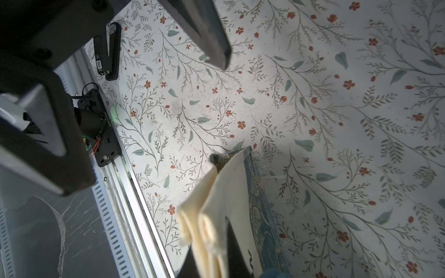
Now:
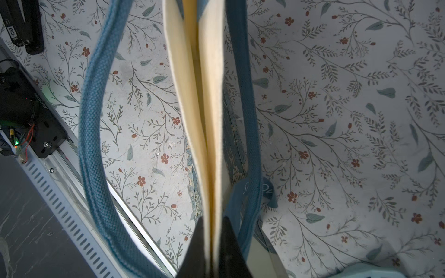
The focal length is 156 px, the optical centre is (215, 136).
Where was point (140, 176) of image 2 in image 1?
[171, 205]
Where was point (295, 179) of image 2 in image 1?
[327, 260]
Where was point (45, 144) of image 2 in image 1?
[104, 156]
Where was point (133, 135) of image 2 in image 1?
[172, 166]
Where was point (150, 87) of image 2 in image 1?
[194, 126]
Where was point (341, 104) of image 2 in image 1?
[403, 191]
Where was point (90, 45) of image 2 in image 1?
[151, 79]
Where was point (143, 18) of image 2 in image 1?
[198, 62]
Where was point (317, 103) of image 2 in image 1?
[370, 183]
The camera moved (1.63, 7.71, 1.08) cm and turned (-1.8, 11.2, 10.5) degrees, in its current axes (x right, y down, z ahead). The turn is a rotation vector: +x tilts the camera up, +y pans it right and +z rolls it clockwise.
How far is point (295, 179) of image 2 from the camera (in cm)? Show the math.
Match in image 1: (327, 260)
Lens distortion: small, but non-square pixels can throw off triangulation
Estimated depth ≈ 28.8 cm
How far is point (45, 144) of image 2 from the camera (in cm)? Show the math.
Match in image 1: (104, 156)
Lens distortion: small
Corrected for the turn = (104, 156) rotated by (1.8, -11.2, -10.5) degrees = (58, 181)
Shift in y = 181 - 144 = 37 px
Pixels from centre = 181 - 136 = 45 px
Depth = (focal length * move down - pixels from centre * move ahead) / shift = (156 * 7.71 - 45 * 1.08) / 37 = (1202.76 - 48.6) / 37 = 1154.16 / 37 = 31.2 cm
